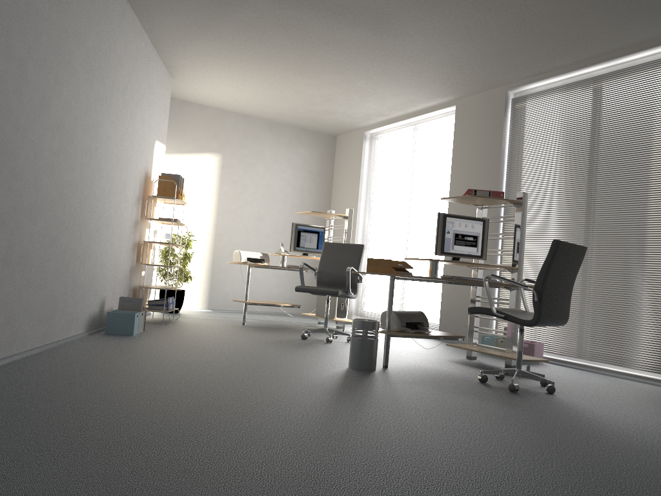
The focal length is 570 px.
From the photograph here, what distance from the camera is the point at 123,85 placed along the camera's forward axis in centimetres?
528

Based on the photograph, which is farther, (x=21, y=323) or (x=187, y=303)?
(x=187, y=303)

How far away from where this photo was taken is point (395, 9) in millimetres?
4895

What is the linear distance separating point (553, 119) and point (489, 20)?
1.52 m

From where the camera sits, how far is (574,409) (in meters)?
3.46

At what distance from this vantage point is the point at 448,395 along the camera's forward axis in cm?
357

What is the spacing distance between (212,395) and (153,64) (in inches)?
177

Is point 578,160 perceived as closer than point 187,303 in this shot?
Yes

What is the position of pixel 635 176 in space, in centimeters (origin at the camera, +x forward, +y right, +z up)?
(516, 275, 64)

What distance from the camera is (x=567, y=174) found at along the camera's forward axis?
18.9 ft

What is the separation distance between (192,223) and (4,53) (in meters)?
5.22

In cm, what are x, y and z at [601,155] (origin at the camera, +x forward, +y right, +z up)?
(546, 259, 88)

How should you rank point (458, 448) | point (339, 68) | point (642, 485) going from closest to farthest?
point (642, 485), point (458, 448), point (339, 68)

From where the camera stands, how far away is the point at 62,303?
168 inches

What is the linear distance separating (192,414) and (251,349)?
87.3 inches

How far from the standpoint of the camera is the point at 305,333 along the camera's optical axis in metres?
6.20

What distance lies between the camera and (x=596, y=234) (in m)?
5.43

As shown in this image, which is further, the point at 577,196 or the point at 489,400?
the point at 577,196

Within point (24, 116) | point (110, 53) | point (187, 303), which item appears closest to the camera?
point (24, 116)

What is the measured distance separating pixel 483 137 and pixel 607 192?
68.4 inches

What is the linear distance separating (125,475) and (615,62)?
5544 millimetres

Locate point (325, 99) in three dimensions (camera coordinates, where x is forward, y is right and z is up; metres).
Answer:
(7.58, -0.06, 1.97)

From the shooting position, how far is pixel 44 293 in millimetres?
3917
